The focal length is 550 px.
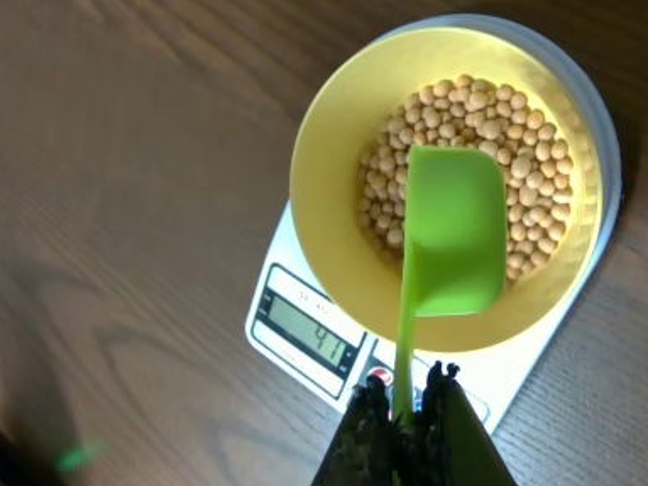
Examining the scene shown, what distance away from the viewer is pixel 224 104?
34.3cm

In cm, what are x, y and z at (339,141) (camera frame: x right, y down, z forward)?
(0.7, -4.3, 23.2)

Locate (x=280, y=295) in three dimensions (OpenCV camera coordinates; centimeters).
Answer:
(-2.4, 2.9, 31.7)

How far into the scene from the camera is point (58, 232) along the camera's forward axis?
442mm

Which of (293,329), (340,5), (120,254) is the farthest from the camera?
(120,254)

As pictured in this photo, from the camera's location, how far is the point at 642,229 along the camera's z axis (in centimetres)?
23.1

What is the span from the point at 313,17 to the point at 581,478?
0.279 metres

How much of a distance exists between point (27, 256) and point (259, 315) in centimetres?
24.1

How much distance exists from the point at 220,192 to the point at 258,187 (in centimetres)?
2.9

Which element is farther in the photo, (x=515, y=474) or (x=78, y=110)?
(x=78, y=110)

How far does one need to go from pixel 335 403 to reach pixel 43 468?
32.0 centimetres

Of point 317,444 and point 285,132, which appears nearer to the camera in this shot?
point 285,132

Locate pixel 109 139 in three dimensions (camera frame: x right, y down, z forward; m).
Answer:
(-0.147, -0.072, 0.398)

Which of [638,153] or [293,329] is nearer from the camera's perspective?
[638,153]

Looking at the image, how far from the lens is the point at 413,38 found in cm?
19.2

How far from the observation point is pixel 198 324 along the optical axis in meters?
0.380

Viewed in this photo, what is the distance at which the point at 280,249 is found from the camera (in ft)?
1.014

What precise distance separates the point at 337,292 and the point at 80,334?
0.295 metres

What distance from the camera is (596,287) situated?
24.5 centimetres

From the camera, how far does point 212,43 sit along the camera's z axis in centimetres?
34.0

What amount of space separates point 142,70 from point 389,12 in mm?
178

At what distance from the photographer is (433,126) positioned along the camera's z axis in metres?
0.225

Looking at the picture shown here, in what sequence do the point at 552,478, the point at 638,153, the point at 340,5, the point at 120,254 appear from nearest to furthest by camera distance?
the point at 638,153
the point at 552,478
the point at 340,5
the point at 120,254
